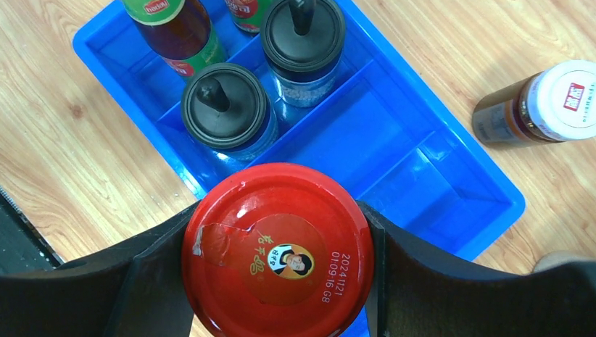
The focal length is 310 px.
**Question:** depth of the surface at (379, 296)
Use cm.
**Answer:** 10.2 cm

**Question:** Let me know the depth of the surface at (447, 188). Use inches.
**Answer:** 12.8 in

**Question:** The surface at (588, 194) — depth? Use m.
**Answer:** 0.330 m

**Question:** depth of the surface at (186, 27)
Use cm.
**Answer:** 21.7 cm

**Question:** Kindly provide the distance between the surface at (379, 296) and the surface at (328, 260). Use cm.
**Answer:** 2.0 cm

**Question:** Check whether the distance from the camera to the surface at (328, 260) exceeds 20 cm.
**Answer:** no

